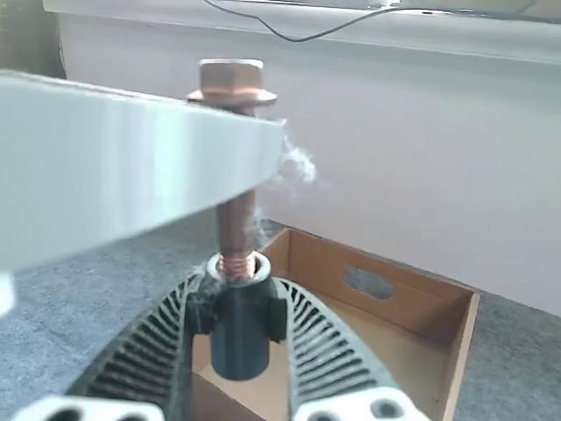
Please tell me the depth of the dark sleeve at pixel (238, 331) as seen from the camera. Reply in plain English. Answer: The dark sleeve at pixel (238, 331) appears at a camera distance of 4.7 inches.
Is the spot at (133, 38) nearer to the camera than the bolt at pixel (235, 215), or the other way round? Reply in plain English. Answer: Depth-wise, of the bolt at pixel (235, 215) and the spot at (133, 38), the nearer is the bolt at pixel (235, 215).
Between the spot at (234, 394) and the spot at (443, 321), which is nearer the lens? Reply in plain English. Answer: Of the spot at (443, 321) and the spot at (234, 394), the one in front from the camera's view is the spot at (234, 394).
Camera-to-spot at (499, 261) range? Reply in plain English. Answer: From the lens, the spot at (499, 261) is about 16.8 inches away.
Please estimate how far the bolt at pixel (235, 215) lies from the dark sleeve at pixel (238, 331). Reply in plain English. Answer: The distance separating the bolt at pixel (235, 215) and the dark sleeve at pixel (238, 331) is roughly 1.5 inches.
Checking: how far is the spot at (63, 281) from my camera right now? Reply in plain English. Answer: In this image, the depth of the spot at (63, 281) is roughly 17.2 inches.
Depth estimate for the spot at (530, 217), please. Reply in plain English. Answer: Looking through the camera, the spot at (530, 217) is about 15.4 inches away.
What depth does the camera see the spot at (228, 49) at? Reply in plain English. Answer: The camera sees the spot at (228, 49) at a depth of 18.8 inches.
